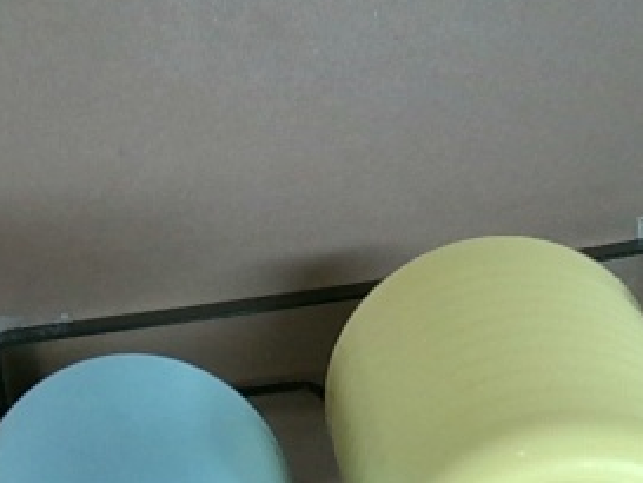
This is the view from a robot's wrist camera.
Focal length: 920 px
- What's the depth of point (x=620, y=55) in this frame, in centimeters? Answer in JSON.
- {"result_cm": 30.3}
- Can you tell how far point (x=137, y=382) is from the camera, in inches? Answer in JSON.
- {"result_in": 7.0}
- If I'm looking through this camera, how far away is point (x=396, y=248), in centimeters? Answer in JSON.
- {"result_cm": 29.5}
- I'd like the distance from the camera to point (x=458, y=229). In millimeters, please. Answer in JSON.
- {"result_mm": 299}
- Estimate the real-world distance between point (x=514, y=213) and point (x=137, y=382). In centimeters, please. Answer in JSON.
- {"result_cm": 16.1}
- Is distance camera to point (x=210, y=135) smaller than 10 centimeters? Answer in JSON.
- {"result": false}
